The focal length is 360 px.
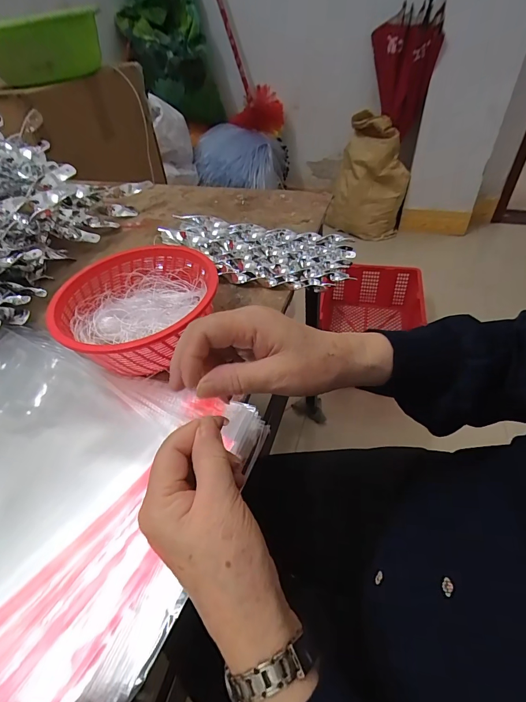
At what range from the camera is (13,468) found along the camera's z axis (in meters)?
0.344

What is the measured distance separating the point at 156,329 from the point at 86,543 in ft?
0.708

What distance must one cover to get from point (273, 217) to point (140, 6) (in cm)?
148.5

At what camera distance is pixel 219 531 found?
19.8cm

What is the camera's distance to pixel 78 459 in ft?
1.114

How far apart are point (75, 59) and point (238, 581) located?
3.635 feet

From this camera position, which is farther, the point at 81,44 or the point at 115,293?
the point at 81,44

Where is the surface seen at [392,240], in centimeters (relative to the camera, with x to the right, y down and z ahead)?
(70.3, -59.8, 191.5)

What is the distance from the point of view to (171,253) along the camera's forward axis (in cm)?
45.0

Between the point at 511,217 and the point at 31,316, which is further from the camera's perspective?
the point at 511,217

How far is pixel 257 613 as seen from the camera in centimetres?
18.6

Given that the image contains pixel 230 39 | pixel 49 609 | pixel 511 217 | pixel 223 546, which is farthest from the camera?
pixel 511 217

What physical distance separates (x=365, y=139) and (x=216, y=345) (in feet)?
5.979

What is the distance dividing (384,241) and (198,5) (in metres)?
1.306

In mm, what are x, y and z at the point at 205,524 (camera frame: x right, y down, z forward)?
(-32, 96, 201)

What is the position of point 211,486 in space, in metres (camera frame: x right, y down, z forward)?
(-0.030, 0.079, 0.212)

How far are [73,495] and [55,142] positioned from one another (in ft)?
3.073

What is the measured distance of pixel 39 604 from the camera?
25.7 centimetres

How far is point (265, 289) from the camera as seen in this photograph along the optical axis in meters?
0.496

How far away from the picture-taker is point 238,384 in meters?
0.241

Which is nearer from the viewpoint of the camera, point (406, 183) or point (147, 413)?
point (147, 413)

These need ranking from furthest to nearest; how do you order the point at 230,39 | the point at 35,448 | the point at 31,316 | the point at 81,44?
the point at 230,39, the point at 81,44, the point at 31,316, the point at 35,448

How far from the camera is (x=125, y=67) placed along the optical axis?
0.974m
